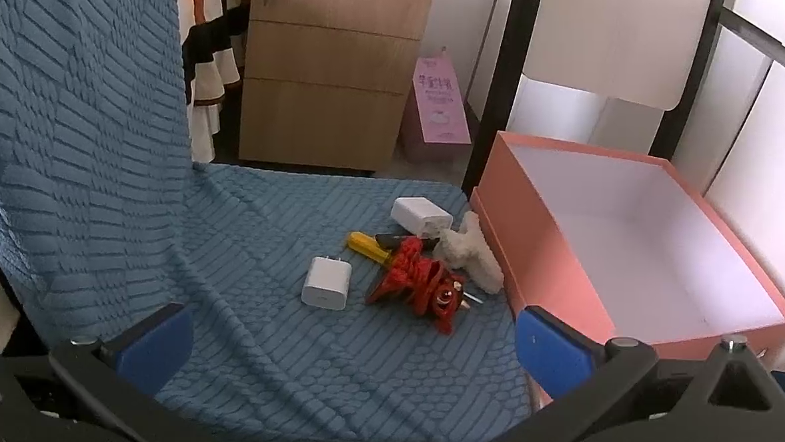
Q1. If I'm looking through this camera, how far away is the wooden drawer cabinet?
A1. roughly 1156 millimetres

Q2. If I'm looking through this camera, how far away is the white fluffy toy?
A2. roughly 533 millimetres

Q3. If I'm looking through this camera, how far away is the yellow-handled screwdriver?
A3. roughly 549 millimetres

Q4. If I'm looking through this camera, how far away is the larger white charger at <421, 217>?
A4. roughly 554 millimetres

Q5. If I'm looking through this camera, how far away is the small white charger at <325, 282>?
A5. roughly 478 millimetres

Q6. If I'm looking through this camera, how far away is the blue chair seat?
A6. roughly 449 millimetres

Q7. What's the camera depth reading for the open pink box?
A7. roughly 444 millimetres

